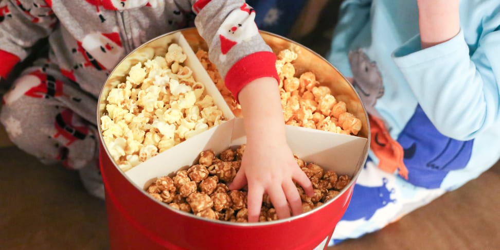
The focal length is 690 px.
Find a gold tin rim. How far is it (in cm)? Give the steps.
Location: (267, 38)
Edge pixels: (100, 95), (365, 153)
Apparent size = √((365 − 100)² + (153 − 95)²) = 271 px
Real size ≈ 26.7 cm
Distance = focal length × real size ÷ apparent size = 690 × 26.7 ÷ 271 = 68.0 cm
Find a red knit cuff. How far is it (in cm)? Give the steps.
Location: (251, 71)
Edge pixels: (226, 84), (275, 57)
Apparent size = √((275 − 226)² + (84 − 57)²) = 56 px
Real size ≈ 5.1 cm
Distance = focal length × real size ÷ apparent size = 690 × 5.1 ÷ 56 = 62.8 cm
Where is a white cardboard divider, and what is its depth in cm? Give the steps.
Location: (234, 135)
Edge pixels: (125, 172), (363, 147)
Apparent size = √((363 − 125)² + (172 − 147)²) = 239 px
Real size ≈ 22.2 cm
Distance = focal length × real size ÷ apparent size = 690 × 22.2 ÷ 239 = 64.1 cm
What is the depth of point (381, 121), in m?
0.799
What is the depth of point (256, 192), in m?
0.592
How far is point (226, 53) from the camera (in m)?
0.634
